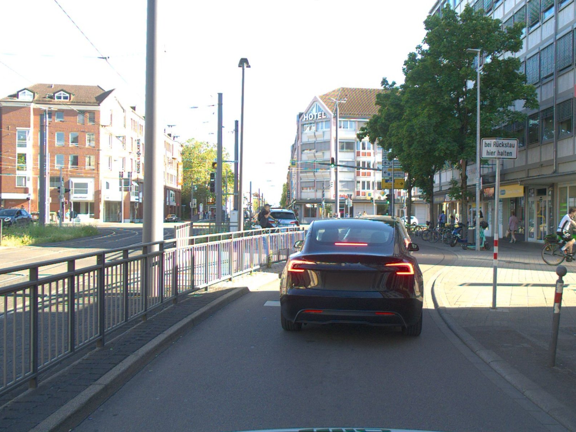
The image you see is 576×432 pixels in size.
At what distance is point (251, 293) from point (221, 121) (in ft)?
53.0

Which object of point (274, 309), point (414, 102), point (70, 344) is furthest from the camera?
point (414, 102)

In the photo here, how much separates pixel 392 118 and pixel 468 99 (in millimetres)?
7848

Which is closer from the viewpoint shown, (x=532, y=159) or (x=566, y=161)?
(x=566, y=161)

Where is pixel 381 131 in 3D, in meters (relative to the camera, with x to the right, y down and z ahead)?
(6.03, -5.21, 37.24)

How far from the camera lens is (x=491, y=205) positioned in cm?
3795

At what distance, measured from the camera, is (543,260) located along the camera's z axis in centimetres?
1822

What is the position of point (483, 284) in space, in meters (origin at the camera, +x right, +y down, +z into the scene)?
(4.26, 1.43, 12.51)

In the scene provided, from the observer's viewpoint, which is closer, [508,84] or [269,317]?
[269,317]

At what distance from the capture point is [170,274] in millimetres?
8501

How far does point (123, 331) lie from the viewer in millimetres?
6902

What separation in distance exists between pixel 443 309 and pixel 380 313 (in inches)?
122

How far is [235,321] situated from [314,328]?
1.53 meters

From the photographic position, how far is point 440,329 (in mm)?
7895

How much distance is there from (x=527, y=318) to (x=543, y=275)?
6.72m

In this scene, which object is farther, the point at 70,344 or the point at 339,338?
the point at 339,338

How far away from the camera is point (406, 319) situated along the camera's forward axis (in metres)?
6.67

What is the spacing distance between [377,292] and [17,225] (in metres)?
31.6

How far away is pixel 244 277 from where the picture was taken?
12.3 m

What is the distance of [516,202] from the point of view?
3575cm

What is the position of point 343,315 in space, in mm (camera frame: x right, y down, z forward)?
(652, 1110, 6808)

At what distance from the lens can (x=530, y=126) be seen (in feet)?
105

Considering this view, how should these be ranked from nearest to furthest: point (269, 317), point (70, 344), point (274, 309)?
point (70, 344), point (269, 317), point (274, 309)
